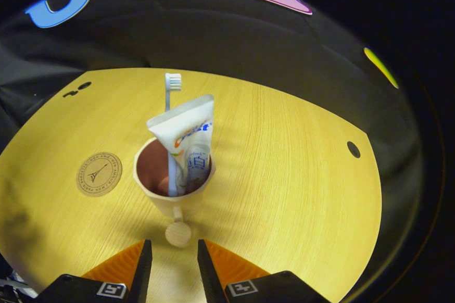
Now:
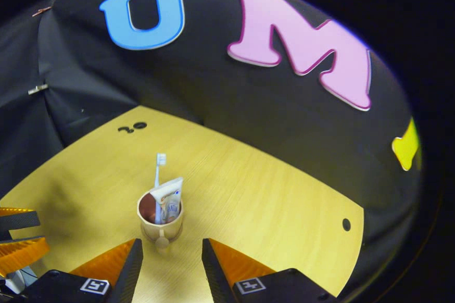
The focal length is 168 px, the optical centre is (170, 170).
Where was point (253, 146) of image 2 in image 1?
[206, 71]
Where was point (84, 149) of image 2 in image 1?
[35, 126]
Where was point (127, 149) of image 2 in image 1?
[71, 110]
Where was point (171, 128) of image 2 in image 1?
[113, 79]
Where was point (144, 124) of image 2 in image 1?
[88, 83]
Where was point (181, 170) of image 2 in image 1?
[122, 111]
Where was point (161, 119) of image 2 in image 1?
[105, 75]
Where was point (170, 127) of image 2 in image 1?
[113, 78]
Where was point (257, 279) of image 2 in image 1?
on the gripper
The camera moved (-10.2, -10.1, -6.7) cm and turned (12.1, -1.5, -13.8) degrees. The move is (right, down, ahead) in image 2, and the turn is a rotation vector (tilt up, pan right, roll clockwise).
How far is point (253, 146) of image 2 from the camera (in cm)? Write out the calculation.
In image 1: (206, 71)
Lens distortion: too large to triangulate
Estimated depth ≈ 50.4 cm
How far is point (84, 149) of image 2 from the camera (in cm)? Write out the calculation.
In image 1: (35, 126)
Lens distortion: too large to triangulate
Estimated depth ≈ 52.7 cm
